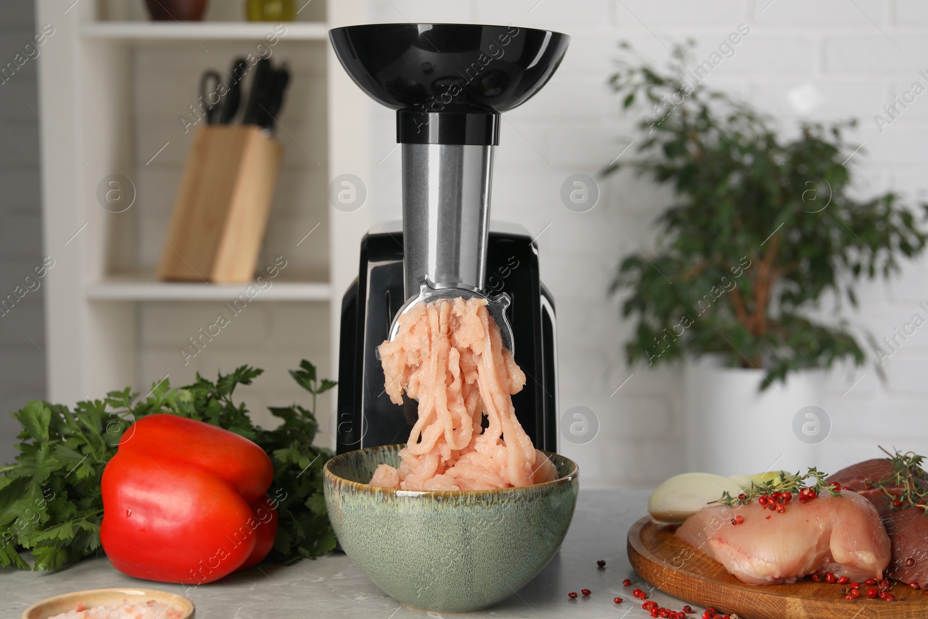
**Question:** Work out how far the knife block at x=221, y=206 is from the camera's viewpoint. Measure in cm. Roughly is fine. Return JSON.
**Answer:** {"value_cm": 159}

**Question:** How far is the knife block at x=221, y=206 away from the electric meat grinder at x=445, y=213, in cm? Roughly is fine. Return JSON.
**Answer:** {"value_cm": 78}

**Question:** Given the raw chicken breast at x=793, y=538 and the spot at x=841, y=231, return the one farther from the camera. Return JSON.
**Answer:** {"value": "spot at x=841, y=231"}

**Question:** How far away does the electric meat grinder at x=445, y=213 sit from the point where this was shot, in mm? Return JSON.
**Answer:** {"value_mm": 870}

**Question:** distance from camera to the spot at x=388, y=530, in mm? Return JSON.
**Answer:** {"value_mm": 798}

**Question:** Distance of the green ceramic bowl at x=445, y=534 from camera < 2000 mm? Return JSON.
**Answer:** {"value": true}

